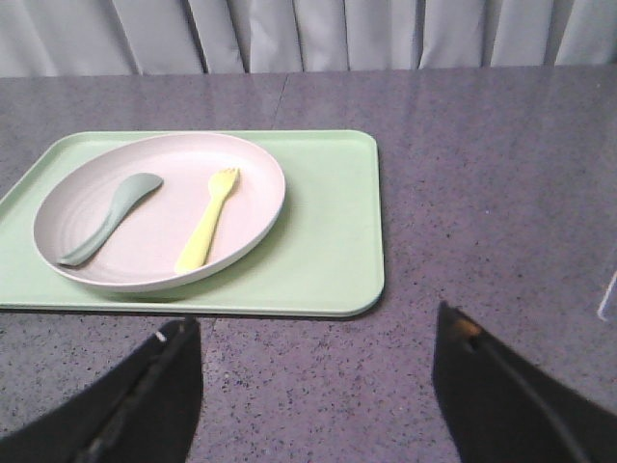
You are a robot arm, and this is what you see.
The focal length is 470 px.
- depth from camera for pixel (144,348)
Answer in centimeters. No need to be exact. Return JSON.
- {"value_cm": 10}
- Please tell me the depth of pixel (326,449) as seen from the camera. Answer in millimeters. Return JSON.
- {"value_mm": 287}
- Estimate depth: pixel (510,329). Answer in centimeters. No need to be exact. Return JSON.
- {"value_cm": 34}
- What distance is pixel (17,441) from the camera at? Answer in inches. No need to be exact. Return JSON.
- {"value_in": 3}
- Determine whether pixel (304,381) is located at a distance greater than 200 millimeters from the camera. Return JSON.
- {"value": true}
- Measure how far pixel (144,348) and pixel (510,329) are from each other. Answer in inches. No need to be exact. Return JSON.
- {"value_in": 12}
